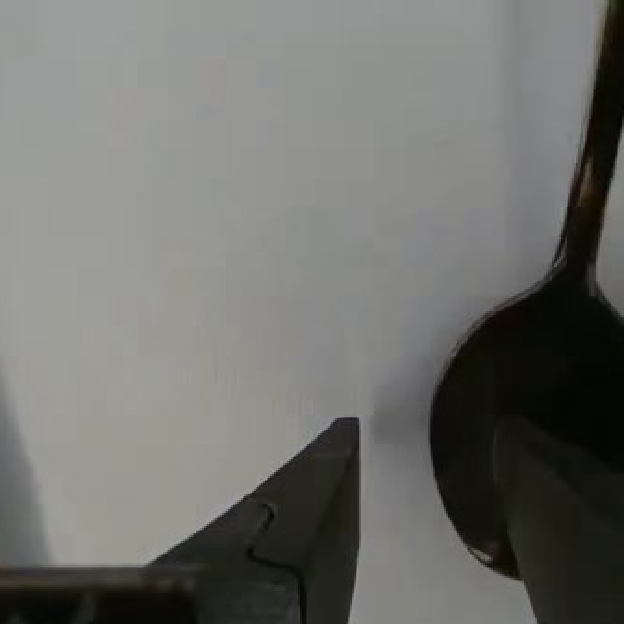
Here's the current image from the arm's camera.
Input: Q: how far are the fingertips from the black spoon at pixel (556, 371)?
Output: I'd put it at 1.0 inches.
